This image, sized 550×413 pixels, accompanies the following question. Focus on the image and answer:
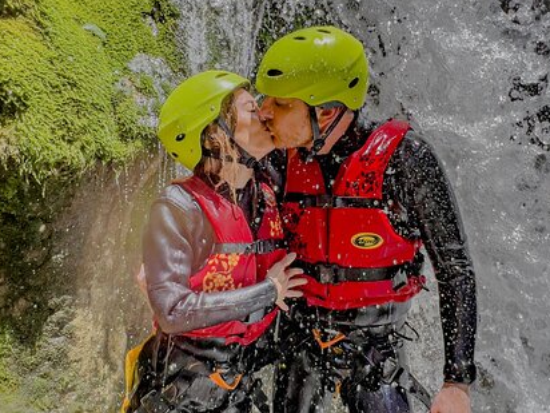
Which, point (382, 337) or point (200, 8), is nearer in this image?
point (382, 337)

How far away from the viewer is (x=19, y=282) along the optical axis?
4192 mm

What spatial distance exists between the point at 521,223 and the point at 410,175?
3.44 metres

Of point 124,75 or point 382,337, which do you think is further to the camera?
point 124,75

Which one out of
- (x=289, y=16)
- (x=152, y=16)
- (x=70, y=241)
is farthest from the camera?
(x=289, y=16)

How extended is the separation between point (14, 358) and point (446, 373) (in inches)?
116

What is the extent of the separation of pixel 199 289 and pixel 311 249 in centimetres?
56

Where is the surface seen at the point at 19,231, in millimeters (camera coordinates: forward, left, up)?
(4132, 1675, -171)

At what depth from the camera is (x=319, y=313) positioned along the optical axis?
281 cm

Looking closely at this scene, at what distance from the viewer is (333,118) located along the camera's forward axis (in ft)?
9.04

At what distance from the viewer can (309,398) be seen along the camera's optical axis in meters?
2.85

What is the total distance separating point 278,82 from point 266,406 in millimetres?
1462

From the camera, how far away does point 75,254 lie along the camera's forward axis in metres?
4.37

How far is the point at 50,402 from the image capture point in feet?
14.0

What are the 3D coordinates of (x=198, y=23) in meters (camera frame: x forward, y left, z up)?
(5.52, 0.67, 1.59)

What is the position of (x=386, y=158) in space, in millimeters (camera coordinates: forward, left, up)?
(2634, -480, 206)

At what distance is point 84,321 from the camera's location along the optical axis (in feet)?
14.7

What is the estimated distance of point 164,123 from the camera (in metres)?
2.61

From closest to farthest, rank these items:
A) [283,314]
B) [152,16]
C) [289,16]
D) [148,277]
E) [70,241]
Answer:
[148,277] < [283,314] < [70,241] < [152,16] < [289,16]

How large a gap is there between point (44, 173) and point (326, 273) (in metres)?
2.19

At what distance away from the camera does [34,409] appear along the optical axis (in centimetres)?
418

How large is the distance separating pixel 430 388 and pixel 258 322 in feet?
11.2

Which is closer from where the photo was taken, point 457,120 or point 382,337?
point 382,337
